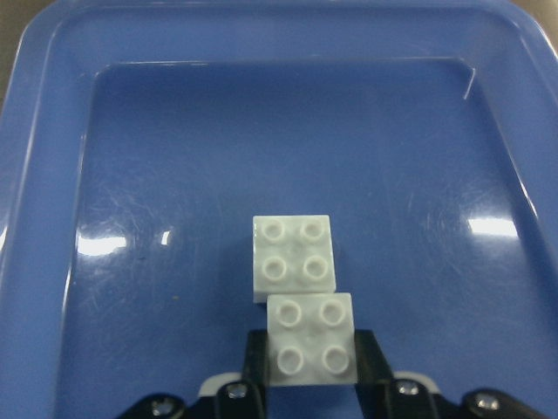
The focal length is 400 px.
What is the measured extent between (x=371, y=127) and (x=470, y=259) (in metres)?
0.082

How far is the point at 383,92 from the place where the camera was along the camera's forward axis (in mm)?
225

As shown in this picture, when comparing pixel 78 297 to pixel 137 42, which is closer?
pixel 78 297

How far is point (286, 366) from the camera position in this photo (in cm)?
13.7

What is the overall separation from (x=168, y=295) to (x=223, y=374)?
0.041m

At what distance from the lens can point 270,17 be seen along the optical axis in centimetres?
21.1

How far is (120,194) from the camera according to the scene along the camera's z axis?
187 millimetres

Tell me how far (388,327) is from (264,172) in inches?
3.55

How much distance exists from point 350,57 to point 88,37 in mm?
141

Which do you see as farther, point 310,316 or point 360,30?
point 360,30

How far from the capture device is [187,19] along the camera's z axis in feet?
0.680

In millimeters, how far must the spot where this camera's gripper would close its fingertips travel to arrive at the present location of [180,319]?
55

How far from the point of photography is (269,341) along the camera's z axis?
0.463ft

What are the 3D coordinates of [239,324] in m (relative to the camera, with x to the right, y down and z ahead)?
(-0.018, 0.048, 0.164)

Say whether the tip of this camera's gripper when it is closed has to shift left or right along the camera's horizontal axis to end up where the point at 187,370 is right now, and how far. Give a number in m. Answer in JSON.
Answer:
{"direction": "left", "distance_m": 0.048}

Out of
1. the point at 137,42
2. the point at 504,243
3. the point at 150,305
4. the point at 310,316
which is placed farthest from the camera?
the point at 137,42

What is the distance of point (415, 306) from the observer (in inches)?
6.76

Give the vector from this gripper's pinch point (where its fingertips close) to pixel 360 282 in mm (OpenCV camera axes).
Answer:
(22, -27, 15)

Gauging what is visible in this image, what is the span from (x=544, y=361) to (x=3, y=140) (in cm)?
24.0

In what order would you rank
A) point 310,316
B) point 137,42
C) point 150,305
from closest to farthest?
point 310,316, point 150,305, point 137,42

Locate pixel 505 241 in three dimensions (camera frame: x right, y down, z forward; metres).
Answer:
(0.103, 0.016, 0.188)

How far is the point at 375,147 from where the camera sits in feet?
0.681

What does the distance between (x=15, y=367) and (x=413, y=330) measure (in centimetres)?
15.0

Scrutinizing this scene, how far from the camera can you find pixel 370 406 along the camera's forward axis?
0.427 ft

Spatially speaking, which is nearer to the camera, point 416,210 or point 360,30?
point 416,210

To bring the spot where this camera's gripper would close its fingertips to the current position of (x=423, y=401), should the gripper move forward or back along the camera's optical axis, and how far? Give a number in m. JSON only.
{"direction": "back", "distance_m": 0.053}

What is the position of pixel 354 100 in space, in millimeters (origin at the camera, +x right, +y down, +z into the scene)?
(38, -58, 220)
